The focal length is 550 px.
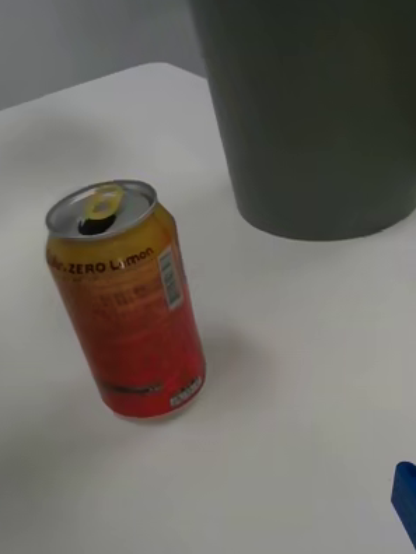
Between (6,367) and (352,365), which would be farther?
(6,367)

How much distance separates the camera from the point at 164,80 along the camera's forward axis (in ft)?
2.804

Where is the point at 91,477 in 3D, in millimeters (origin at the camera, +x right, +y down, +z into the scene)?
(-61, 106, 282)

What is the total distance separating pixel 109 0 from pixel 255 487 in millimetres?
1566

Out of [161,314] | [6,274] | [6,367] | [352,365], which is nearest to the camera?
[161,314]

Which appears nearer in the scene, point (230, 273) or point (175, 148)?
point (230, 273)

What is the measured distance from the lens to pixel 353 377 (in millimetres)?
317

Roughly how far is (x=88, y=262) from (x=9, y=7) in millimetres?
1457

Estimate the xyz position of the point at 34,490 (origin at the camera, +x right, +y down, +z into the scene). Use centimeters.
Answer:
(-9.1, 11.2, 27.8)

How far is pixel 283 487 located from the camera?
264 mm

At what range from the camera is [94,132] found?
0.727 meters

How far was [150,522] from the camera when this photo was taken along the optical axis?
25.6 centimetres

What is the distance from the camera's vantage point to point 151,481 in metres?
0.275

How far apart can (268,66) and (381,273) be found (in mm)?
160

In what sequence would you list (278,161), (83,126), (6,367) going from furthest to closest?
(83,126) → (278,161) → (6,367)

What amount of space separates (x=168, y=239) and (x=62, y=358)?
0.150 meters

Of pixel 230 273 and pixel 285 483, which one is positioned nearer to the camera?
pixel 285 483

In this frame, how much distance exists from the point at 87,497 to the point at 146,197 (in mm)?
154

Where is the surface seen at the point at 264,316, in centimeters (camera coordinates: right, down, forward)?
(3.8, 2.7, 37.3)

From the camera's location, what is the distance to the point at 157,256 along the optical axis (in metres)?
0.255

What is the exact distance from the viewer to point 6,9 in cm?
144.7

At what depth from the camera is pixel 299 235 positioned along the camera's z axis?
17.37 inches

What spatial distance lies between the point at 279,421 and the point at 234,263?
16.2 centimetres
